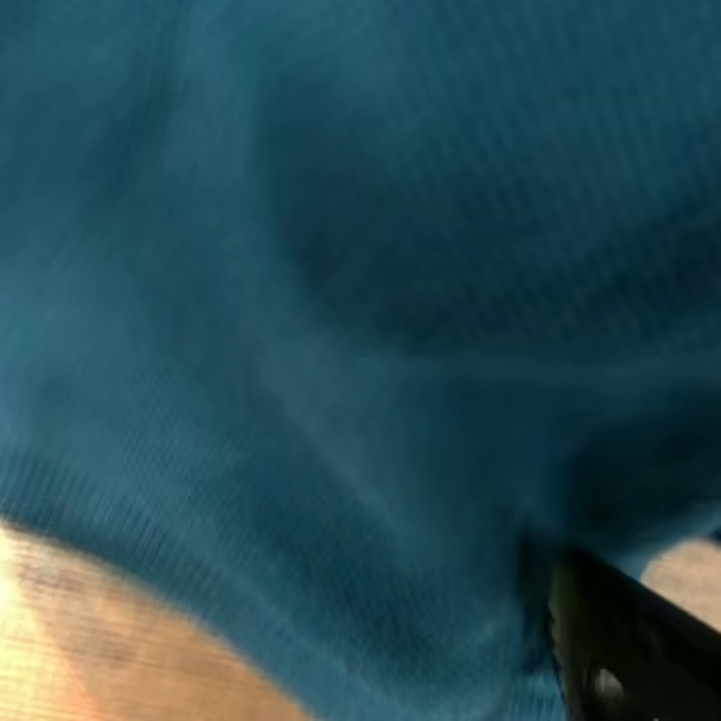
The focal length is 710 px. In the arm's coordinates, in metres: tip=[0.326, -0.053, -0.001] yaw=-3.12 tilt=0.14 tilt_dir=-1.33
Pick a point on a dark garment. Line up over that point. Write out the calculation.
Dark garment: pixel (362, 267)
Spot straight below the gripper: (259, 508)
Offset right in the image: about 0.015 m
Offset up in the image: about 0.039 m
Image right, in the arm's axes = (cos(yaw), sin(yaw)) = (cos(-3.12), sin(-3.12)) = (-1.000, -0.022)
Image up, in the arm's axes = (-sin(yaw), cos(yaw)) = (0.022, -1.000)
Move = offset right * image right + offset up * image up = 0.015 * (-1.000, -0.022) + 0.039 * (0.022, -1.000) = (-0.014, -0.039) m
Goal = tip + move = (0.326, -0.053) + (-0.014, -0.039) = (0.312, -0.092) m
Distance to move = sqrt((-0.014)^2 + (-0.039)^2) = 0.041 m
Lined up to begin with (within 0.02 m)? 0.041 >= 0.02, so no
